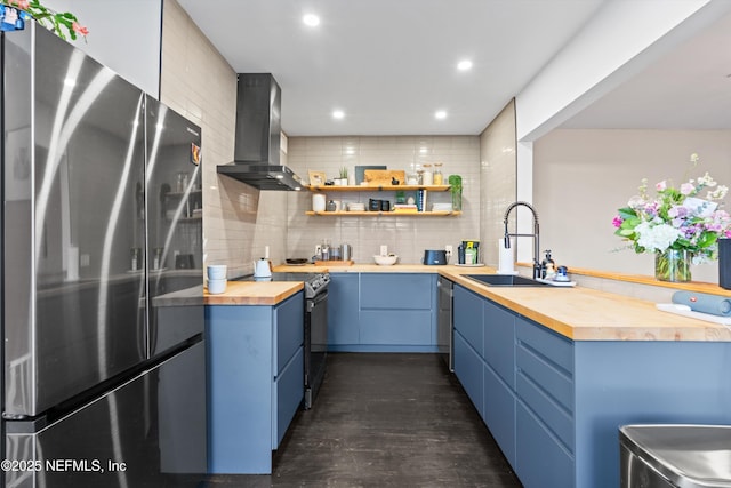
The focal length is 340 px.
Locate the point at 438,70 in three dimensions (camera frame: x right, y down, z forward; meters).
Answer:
(0.56, -1.35, 2.66)

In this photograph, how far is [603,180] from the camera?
409cm

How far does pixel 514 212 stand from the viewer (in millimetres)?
3221

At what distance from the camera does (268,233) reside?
3619mm

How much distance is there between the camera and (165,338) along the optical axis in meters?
1.33

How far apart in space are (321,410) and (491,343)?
131 cm

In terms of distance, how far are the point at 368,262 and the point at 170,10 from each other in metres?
3.11

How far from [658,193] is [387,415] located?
2051 mm

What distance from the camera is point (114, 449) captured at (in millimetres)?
1055

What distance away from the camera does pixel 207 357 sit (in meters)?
1.74

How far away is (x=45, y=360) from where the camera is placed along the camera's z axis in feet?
2.71

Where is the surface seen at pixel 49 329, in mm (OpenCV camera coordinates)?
(-772, 209, 837)

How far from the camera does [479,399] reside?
86.8 inches

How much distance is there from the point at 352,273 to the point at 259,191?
1.26 metres

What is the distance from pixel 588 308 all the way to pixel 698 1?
130 centimetres

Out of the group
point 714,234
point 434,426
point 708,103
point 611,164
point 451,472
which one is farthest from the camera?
point 611,164

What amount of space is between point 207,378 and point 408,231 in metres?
3.04

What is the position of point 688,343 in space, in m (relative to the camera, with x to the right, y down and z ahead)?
(1.06, 0.33, 1.13)

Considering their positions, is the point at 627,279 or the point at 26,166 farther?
the point at 627,279

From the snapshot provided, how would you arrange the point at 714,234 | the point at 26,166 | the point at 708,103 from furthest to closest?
the point at 708,103 > the point at 714,234 > the point at 26,166

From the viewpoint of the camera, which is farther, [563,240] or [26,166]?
[563,240]

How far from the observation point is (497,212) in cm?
364

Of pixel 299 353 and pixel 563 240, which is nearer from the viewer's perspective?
pixel 299 353
